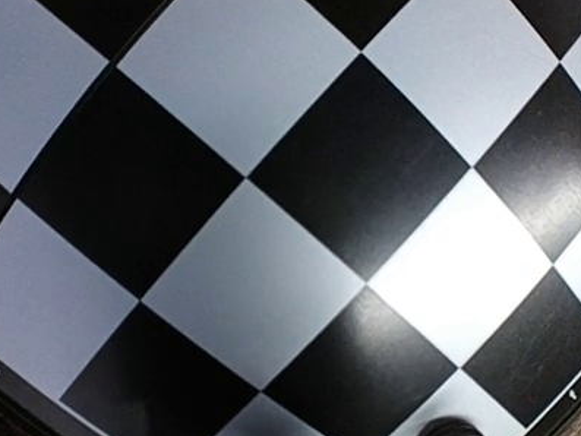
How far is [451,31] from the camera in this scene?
90 millimetres

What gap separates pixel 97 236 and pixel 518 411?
0.348 ft

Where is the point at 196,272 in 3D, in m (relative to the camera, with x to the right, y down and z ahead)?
(-0.018, 0.010, 0.094)

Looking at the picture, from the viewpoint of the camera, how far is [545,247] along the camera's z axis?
0.102 metres

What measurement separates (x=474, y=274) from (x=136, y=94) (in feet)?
0.249

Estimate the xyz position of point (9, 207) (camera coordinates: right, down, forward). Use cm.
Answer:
(-5.4, -0.3, 8.7)

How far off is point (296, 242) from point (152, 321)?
0.106 feet

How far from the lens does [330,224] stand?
0.095 m

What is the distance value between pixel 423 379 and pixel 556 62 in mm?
75

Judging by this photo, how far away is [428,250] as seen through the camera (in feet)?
0.323

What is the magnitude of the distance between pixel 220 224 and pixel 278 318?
2.2cm

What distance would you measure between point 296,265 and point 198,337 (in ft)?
0.080

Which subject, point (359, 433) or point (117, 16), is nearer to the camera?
point (117, 16)

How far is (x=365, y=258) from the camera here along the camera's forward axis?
97mm

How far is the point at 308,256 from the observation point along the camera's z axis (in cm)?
9.6

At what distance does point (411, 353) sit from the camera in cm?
10.3

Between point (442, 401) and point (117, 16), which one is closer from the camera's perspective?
point (117, 16)

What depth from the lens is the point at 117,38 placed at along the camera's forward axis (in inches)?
3.28

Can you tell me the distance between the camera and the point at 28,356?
9.4 cm

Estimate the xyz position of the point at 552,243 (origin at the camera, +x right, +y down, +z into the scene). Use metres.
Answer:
(0.058, 0.005, 0.102)

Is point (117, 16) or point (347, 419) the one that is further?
point (347, 419)
